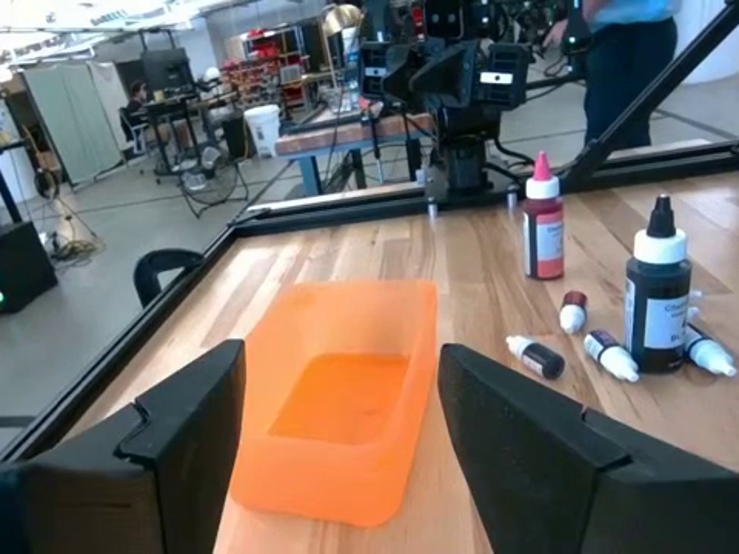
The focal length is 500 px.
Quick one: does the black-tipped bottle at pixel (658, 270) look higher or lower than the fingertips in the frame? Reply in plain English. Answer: In the frame, the black-tipped bottle at pixel (658, 270) appears higher than the fingertips.
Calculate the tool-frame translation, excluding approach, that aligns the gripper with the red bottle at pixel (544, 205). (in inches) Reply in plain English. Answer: Aligning the claw with the red bottle at pixel (544, 205) in the gripper's frame takes 8.1 inches right and 1.3 inches down.
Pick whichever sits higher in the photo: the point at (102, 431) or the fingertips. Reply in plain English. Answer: The fingertips are higher in the photo.
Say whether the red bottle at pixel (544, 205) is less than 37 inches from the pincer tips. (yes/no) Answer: yes
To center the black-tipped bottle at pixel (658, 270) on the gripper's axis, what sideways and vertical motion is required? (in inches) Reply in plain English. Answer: The sideways and vertical offset from the gripper's axis to the black-tipped bottle at pixel (658, 270) is 8.2 inches right and 1.7 inches down.
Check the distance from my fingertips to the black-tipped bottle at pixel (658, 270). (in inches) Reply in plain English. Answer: The fingertips are 11.4 inches from the black-tipped bottle at pixel (658, 270).
